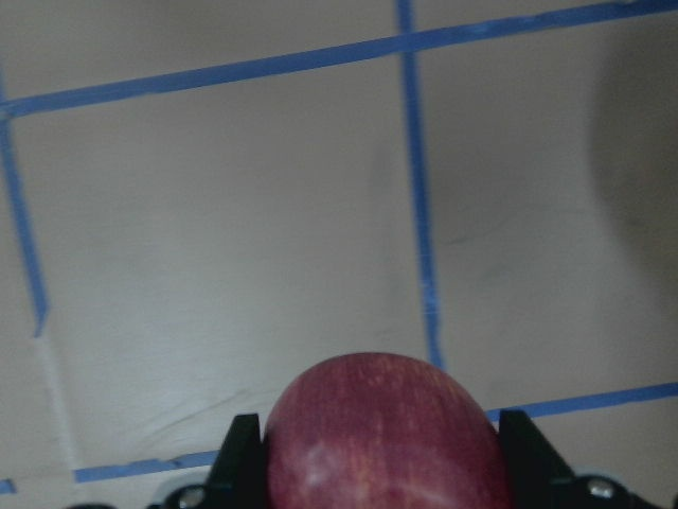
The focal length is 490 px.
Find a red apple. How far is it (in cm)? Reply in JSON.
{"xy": [371, 429], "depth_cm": 13.6}
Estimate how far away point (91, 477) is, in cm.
33.0
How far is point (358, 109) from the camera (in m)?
0.29
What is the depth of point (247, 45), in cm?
28.4
